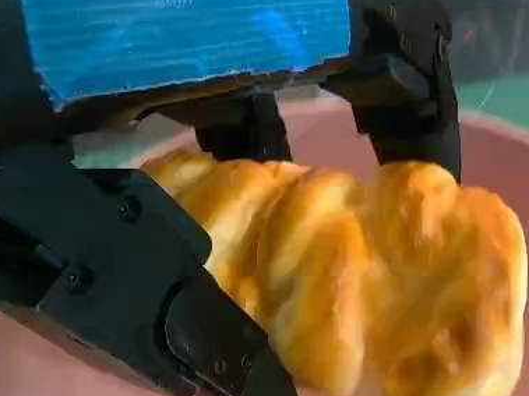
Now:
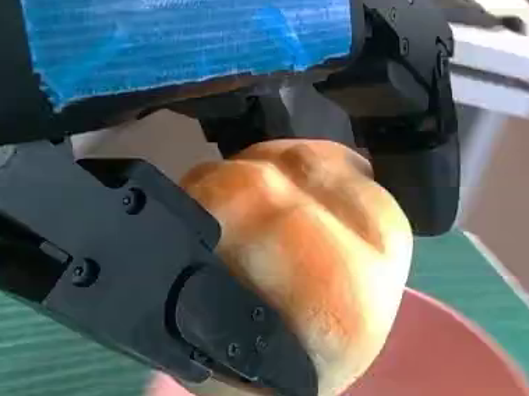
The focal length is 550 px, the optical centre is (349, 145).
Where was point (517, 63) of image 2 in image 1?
out of view
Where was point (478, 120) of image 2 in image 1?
out of view
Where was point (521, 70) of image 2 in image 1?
out of view
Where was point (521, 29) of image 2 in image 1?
out of view
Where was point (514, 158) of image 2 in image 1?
out of view
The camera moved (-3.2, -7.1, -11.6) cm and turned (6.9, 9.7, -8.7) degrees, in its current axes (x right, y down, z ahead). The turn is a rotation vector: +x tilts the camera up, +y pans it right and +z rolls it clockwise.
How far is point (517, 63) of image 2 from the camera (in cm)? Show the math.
In image 1: out of view, so can't triangulate
Estimated depth ~ 110.0 cm
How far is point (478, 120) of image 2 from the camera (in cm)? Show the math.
In image 1: out of view, so can't triangulate
Estimated depth ~ 125.8 cm
